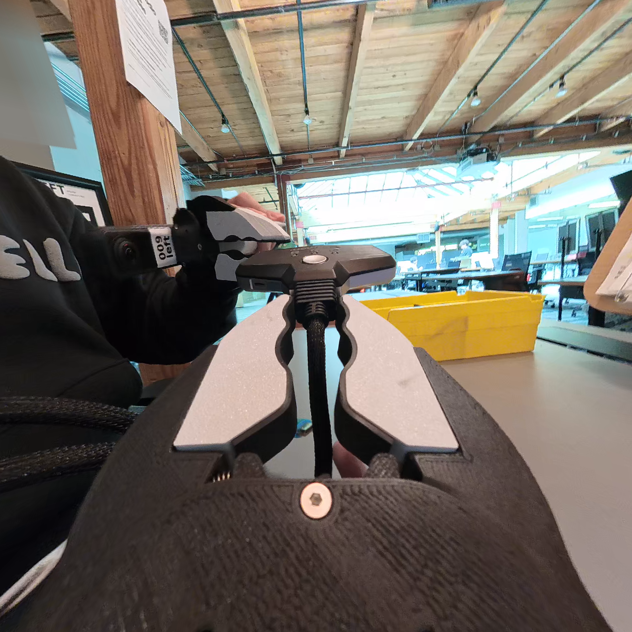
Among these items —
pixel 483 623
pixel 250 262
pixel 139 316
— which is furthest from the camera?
pixel 139 316

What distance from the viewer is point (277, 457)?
0.821ft

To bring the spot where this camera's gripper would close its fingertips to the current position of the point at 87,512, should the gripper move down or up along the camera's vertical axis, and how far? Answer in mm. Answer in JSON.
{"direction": "down", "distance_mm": 46}

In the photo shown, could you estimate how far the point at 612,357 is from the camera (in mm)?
427

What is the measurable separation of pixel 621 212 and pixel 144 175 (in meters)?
2.397

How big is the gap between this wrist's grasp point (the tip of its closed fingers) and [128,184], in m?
0.975

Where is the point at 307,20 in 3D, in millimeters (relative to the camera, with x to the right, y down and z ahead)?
(-84, -2970, 2668)

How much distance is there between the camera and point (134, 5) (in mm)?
783

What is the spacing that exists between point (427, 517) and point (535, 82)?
18.102 feet

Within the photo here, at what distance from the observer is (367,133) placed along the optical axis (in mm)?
4828

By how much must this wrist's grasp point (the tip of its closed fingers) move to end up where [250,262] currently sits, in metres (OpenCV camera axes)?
(-0.041, -0.026, 0.023)

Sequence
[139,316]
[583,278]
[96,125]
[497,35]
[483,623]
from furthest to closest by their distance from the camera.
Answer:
[497,35], [583,278], [96,125], [139,316], [483,623]

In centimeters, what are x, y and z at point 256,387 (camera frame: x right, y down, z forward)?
(-1.7, 2.1, 7.8)

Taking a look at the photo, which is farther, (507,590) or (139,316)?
(139,316)

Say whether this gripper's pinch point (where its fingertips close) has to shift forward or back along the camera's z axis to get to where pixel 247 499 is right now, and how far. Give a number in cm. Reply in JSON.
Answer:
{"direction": "back", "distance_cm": 9.5}

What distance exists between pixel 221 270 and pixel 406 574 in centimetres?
26.4

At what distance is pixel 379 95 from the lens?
12.706ft

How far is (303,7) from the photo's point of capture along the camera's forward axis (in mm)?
2084

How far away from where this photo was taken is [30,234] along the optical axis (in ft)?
0.948

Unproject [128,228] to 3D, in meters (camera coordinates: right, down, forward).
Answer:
(-0.169, -0.079, 0.239)

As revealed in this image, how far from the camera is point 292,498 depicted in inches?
1.98

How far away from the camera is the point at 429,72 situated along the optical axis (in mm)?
3511

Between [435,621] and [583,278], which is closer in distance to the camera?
[435,621]

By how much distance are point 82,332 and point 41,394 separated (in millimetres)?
89

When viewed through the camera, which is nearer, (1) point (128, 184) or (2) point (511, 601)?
(2) point (511, 601)

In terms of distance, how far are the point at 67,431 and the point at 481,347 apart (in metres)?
0.565

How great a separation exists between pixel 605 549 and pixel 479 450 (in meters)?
0.180
